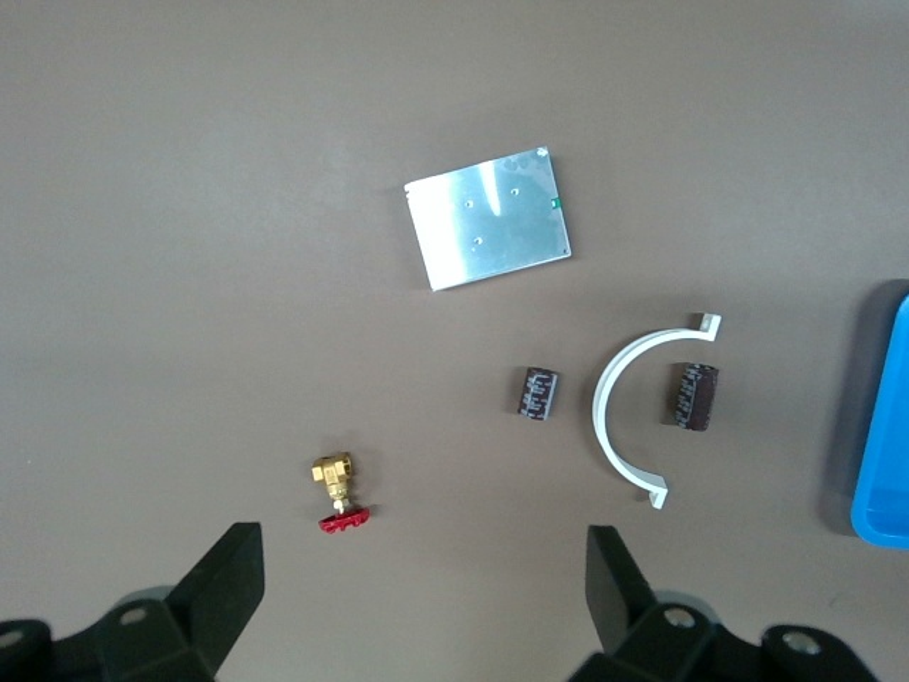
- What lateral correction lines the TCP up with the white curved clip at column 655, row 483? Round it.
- About 0.20 m right, I think.
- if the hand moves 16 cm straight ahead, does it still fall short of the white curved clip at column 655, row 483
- yep
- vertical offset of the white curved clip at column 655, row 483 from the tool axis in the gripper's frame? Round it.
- Move 0.11 m down.
